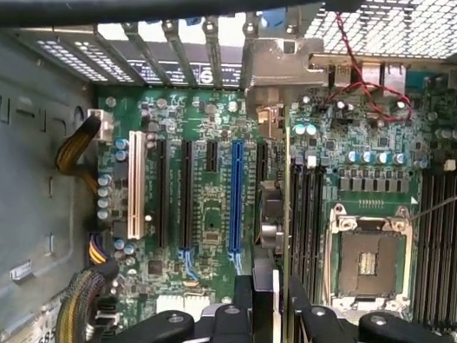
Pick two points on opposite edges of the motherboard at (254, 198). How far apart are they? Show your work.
Physical size ≈ 29.5 cm
Opposite edges: (97, 203), (447, 194)
Apparent size = √((447 - 97)² + (203 - 194)²) = 350 px
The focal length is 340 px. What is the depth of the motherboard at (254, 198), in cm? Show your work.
Distance from the camera = focal length × physical size / apparent size = 340 × 29.5 / 350 = 28.7 cm
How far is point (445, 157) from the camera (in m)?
0.287
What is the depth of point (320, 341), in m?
0.090
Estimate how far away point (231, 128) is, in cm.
28.4
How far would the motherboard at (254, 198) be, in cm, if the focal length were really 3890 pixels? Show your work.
Distance from the camera = focal length × physical size / apparent size = 3890 × 29.5 / 350 = 327.9 cm
